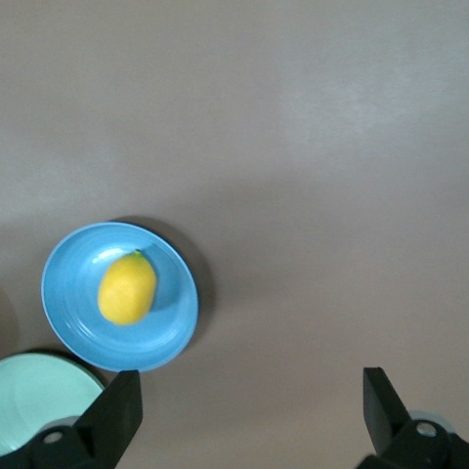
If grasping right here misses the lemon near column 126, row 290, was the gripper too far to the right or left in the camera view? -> Right.
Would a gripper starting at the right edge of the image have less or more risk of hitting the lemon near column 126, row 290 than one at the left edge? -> Less.
